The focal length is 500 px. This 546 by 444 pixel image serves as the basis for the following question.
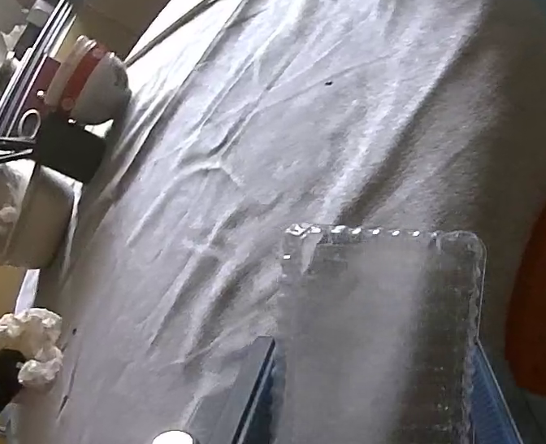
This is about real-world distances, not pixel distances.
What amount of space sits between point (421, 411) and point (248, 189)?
0.830 ft

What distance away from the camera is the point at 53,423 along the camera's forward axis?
0.49 m

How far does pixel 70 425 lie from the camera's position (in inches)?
17.68

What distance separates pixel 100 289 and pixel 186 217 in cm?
16.9

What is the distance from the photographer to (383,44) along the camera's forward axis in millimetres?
278

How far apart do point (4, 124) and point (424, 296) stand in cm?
124.9

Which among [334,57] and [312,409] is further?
[334,57]

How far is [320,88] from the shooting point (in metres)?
0.32

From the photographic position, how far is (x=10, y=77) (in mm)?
1588

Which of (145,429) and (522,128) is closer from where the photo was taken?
(522,128)

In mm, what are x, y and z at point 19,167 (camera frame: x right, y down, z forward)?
(-386, -78, 681)

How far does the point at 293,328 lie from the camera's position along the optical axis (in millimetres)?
103

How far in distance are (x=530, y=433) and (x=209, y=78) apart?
0.46 m

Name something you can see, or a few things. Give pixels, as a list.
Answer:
- clear plastic clamshell tray (381, 361)

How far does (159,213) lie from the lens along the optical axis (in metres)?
0.44

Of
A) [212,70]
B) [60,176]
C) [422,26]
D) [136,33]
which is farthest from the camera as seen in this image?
[136,33]

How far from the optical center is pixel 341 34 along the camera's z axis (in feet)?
1.06

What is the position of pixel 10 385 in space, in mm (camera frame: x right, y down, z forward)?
(-124, 73, 198)
